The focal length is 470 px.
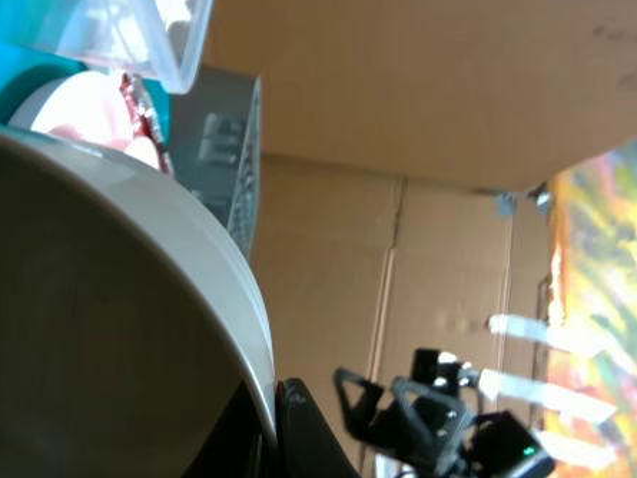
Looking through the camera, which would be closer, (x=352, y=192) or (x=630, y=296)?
(x=352, y=192)

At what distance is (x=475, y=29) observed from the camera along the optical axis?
2.157 ft

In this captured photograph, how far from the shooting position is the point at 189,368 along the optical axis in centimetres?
11.9

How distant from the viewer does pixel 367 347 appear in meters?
1.15

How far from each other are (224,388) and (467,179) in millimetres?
1074

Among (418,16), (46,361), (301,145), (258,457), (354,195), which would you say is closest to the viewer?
(258,457)

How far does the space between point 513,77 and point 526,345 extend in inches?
29.27

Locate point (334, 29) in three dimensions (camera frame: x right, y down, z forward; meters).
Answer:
(0.022, -0.310, 0.687)

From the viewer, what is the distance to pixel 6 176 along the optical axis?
9.7 cm

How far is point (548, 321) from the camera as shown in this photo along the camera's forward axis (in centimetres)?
125.4

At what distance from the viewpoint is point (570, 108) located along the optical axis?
32.07 inches

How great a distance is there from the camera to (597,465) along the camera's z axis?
49.11 inches

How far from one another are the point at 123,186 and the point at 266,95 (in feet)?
2.76

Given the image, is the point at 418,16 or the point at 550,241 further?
the point at 550,241

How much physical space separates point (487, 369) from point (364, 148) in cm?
64.3

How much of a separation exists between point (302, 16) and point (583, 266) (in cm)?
106.0

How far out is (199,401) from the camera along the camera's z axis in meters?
0.12

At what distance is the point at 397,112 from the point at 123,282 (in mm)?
820

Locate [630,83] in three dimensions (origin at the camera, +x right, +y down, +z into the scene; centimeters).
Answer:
(47.1, -23.6, 74.5)

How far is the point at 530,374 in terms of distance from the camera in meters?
1.23

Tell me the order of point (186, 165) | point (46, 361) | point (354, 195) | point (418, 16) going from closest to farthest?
point (46, 361), point (186, 165), point (418, 16), point (354, 195)

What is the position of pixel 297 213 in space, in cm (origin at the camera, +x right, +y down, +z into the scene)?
(-5.8, -6.4, 118.8)
